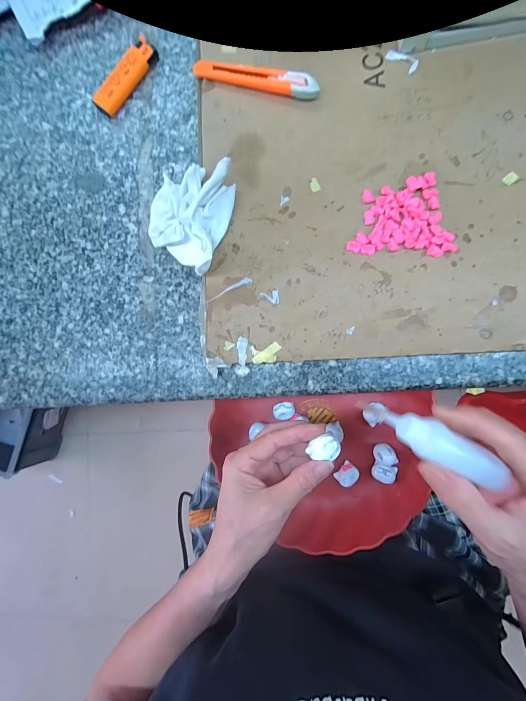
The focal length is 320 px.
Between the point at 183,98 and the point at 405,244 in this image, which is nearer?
the point at 405,244

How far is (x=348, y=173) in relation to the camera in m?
0.284

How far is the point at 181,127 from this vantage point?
1.044 feet

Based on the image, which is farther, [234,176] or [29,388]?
[29,388]

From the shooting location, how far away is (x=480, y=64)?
27.3 centimetres

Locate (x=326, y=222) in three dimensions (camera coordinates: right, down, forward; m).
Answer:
(0.057, -0.114, 0.283)

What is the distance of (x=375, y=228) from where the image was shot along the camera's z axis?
0.895 feet

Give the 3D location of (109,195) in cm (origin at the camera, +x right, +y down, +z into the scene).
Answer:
(-15.8, -15.9, 32.4)

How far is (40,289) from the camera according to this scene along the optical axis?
32.9 centimetres

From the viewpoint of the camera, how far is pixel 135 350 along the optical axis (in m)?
0.310

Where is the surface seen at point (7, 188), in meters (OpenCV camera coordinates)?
(-0.275, -0.174, 0.341)

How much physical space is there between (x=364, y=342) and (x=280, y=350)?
0.238 feet

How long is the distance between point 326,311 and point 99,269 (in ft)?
0.759

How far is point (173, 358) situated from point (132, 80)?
28.4 cm

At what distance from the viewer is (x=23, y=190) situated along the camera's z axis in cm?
33.9

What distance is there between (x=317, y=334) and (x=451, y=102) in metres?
0.234

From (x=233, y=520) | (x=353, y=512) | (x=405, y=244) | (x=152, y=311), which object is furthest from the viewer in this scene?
(x=353, y=512)

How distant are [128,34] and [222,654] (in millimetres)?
556

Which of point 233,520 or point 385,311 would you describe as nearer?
point 233,520

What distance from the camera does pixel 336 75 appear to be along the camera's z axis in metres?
0.291

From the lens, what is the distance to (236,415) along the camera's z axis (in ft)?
1.268

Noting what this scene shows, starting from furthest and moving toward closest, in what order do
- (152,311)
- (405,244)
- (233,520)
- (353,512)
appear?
1. (353,512)
2. (152,311)
3. (405,244)
4. (233,520)

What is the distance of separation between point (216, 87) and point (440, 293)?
0.930ft
